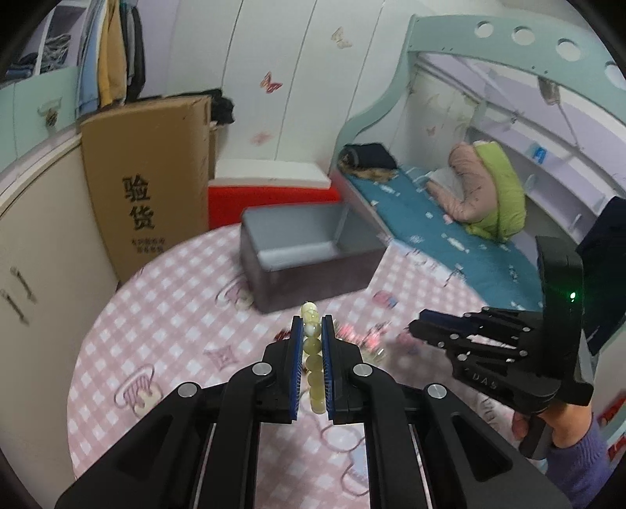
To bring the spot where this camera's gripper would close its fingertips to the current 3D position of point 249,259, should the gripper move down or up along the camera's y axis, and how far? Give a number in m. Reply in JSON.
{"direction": "up", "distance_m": 0.038}

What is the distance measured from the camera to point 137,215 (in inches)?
27.58

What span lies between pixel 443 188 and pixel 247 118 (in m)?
1.298

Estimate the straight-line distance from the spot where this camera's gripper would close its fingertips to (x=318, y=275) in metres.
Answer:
0.106

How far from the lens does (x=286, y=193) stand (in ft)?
4.085

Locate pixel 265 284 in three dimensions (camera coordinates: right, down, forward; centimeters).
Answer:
(-4.3, 2.0, 21.2)

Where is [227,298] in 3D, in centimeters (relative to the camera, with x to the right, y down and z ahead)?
(-9.3, 3.9, 24.7)

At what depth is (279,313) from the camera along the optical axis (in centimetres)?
24.9

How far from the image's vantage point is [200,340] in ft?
0.668

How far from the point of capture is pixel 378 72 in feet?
3.785

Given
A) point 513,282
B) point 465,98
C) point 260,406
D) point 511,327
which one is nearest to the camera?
point 260,406

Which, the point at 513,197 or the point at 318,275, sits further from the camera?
the point at 513,197

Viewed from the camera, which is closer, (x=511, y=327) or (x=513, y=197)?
(x=511, y=327)

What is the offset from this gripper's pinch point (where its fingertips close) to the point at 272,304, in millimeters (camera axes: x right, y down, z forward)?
(-42, 7, 105)

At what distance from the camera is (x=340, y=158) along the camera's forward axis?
145.4 centimetres

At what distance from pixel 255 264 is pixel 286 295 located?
45 mm

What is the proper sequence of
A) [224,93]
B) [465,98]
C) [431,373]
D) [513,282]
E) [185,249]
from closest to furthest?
[431,373]
[185,249]
[513,282]
[224,93]
[465,98]

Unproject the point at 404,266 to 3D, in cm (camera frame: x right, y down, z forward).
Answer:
(13.8, 0.6, 35.3)

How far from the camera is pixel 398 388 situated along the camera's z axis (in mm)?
67

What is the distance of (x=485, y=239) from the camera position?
124.7cm

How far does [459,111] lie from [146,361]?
7.400 feet

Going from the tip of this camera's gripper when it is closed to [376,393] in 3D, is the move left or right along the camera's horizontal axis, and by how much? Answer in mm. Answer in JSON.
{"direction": "right", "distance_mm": 20}

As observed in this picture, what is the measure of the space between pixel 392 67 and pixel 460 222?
1.104 m

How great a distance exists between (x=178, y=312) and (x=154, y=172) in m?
0.655

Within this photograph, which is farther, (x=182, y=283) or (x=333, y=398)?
(x=182, y=283)

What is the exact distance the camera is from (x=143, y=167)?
59.5cm

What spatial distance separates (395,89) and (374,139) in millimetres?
409
